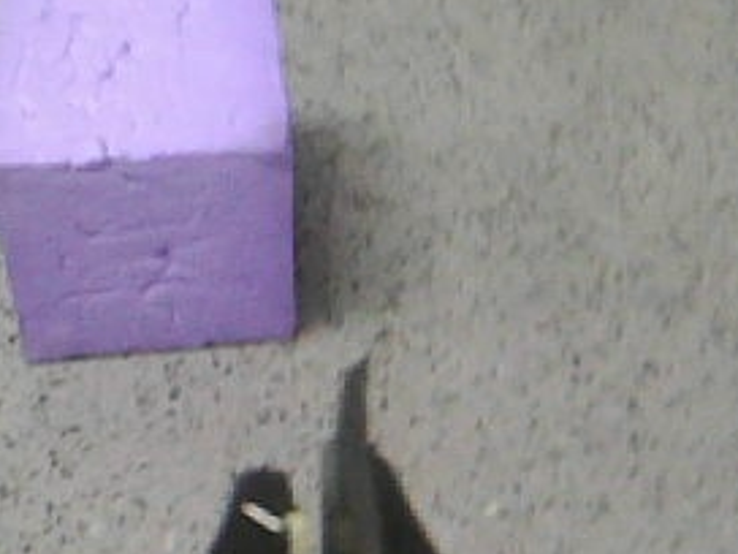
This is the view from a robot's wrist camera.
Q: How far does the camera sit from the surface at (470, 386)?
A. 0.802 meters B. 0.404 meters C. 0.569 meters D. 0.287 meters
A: D.
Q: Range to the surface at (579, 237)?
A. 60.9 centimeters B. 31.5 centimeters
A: B.
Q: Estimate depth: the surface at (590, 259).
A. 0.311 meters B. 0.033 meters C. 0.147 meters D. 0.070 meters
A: A.
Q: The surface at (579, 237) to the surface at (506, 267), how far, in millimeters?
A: 20 millimeters
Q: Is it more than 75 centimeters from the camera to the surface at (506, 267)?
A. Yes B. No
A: B.
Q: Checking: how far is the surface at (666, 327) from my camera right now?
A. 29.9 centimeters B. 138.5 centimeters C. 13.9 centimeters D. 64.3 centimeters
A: A.
